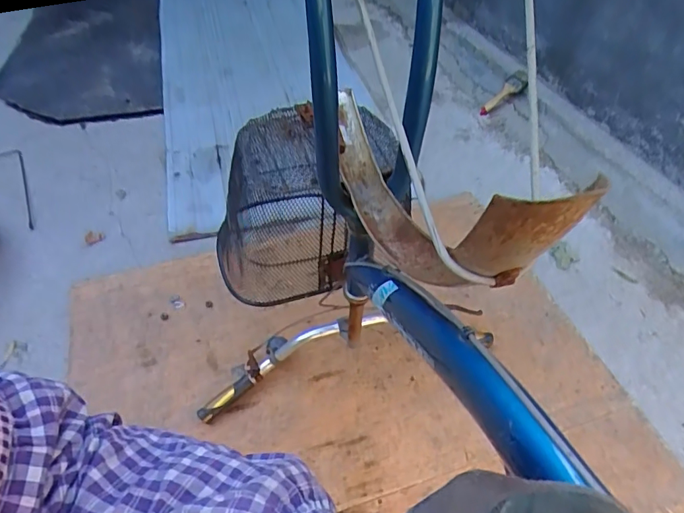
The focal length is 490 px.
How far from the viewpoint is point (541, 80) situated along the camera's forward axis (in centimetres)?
156.4

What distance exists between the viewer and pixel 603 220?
125.2 cm

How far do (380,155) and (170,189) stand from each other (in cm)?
64.7

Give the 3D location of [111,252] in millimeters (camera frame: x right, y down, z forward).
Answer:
(-561, -10, 1181)

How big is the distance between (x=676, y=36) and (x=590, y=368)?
2.722 ft

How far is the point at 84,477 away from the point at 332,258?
20.96 inches

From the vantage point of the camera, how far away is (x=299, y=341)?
862 mm

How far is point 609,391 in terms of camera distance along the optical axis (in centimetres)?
90.8

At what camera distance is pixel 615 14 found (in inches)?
49.88

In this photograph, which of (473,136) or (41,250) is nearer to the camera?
(41,250)

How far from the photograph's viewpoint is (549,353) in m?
0.969

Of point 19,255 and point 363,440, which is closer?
point 363,440

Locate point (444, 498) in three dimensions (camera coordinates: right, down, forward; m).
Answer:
(0.045, 0.106, 0.212)

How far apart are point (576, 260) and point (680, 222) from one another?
0.278 m

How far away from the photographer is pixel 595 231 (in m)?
1.223

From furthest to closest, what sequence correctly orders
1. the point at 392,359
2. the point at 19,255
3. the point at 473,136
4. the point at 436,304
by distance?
1. the point at 473,136
2. the point at 19,255
3. the point at 392,359
4. the point at 436,304

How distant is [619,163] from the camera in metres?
1.317

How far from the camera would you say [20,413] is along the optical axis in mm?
264

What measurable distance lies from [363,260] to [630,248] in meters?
0.883

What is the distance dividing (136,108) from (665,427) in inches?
59.23

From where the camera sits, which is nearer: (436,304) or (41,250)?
(436,304)

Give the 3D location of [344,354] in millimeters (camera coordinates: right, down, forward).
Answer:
(5, 188, 935)

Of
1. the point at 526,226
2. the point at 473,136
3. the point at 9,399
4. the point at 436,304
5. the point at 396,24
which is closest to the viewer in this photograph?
the point at 526,226
